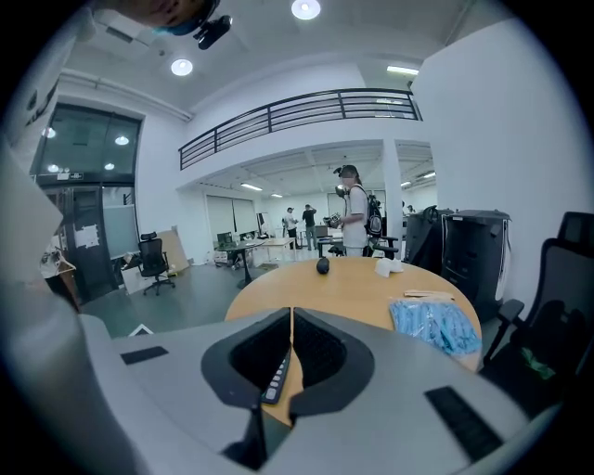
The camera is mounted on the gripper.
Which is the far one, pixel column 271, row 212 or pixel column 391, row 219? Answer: Pixel column 271, row 212
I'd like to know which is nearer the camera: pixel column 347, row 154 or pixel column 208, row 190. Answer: Pixel column 347, row 154
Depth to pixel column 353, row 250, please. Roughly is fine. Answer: 1.4 meters
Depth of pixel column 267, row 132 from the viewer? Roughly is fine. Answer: 2.6 meters
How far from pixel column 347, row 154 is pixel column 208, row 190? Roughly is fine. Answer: 4.9 meters
